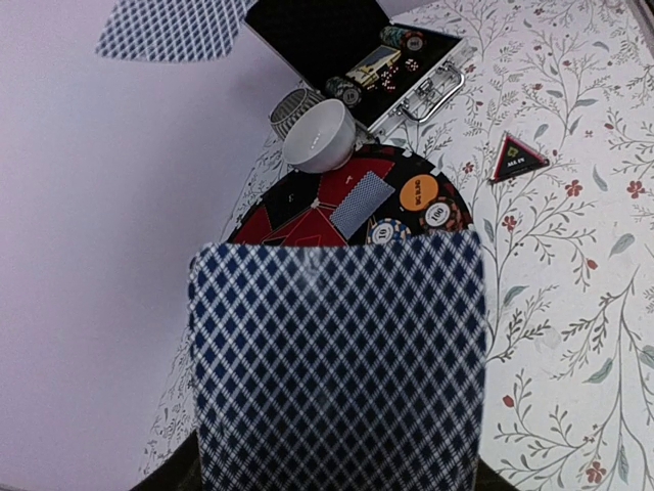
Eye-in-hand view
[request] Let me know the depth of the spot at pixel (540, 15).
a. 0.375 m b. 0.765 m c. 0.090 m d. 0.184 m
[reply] a
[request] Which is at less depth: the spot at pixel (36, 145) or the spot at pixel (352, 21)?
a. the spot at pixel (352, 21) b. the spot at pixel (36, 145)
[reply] b
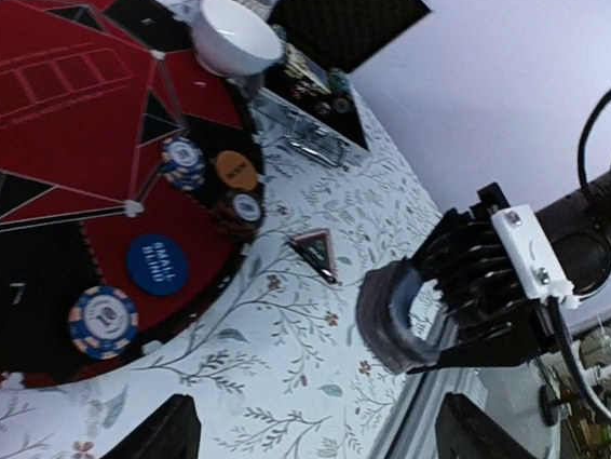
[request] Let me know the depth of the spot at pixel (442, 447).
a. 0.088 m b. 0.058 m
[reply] a
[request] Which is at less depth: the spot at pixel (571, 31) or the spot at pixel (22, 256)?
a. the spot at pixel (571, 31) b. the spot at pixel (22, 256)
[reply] b
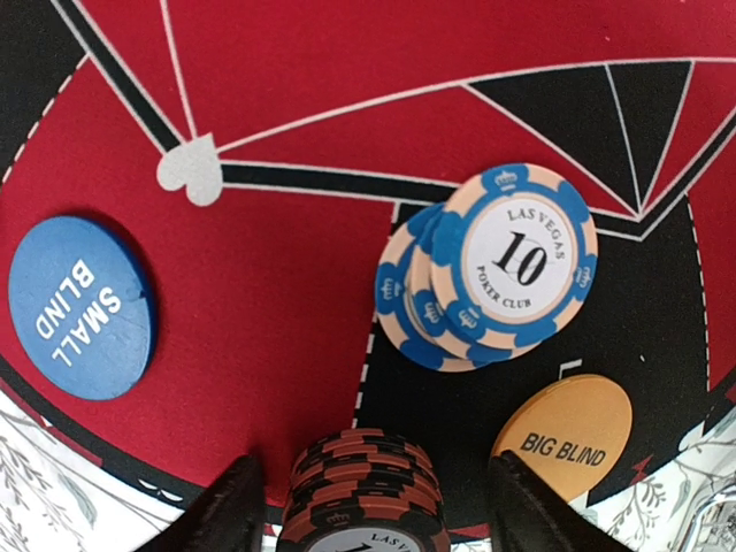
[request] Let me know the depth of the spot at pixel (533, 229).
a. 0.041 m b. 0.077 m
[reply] b
